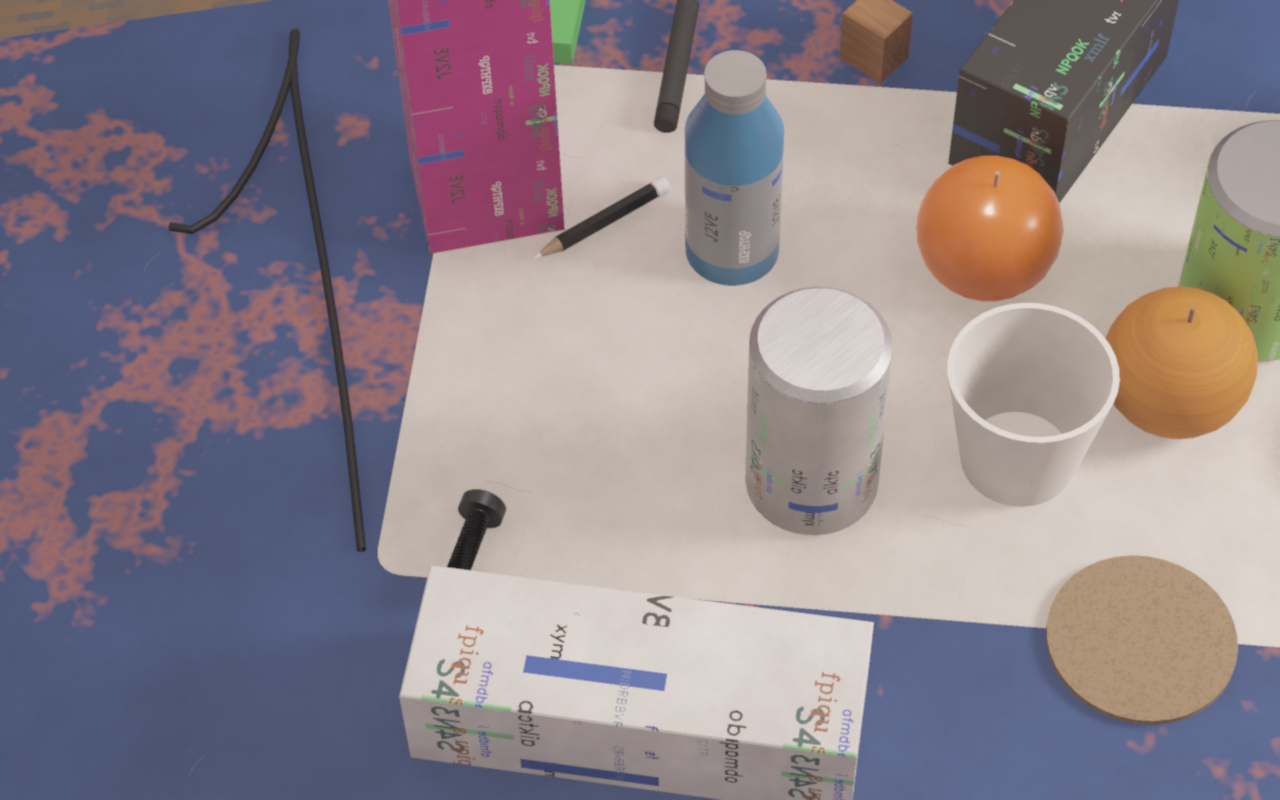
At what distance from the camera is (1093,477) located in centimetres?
132.1

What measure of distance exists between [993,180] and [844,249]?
3.94 inches

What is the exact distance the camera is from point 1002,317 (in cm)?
128.9

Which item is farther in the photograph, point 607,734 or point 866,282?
point 866,282

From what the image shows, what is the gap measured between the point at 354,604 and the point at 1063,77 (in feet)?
1.480

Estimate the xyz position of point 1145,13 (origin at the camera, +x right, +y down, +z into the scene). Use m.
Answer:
(0.265, -0.202, 1.393)

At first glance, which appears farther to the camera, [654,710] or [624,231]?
[624,231]

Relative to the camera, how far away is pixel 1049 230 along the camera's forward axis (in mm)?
1342

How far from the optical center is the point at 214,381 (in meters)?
1.363

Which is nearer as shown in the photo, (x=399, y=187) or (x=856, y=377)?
(x=856, y=377)

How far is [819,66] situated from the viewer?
1479 millimetres

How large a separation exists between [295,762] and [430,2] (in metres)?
0.362

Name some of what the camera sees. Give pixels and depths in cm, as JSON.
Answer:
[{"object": "block", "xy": [875, 37], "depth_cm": 144.4}, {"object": "can", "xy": [816, 409], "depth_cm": 121.0}]

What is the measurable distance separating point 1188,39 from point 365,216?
46.9 centimetres

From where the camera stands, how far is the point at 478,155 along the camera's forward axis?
1.350 metres

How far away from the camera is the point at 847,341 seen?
4.002 feet

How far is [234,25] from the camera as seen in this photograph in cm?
150.4

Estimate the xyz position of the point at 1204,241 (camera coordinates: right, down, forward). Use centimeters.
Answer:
(27.8, -7.8, 131.2)
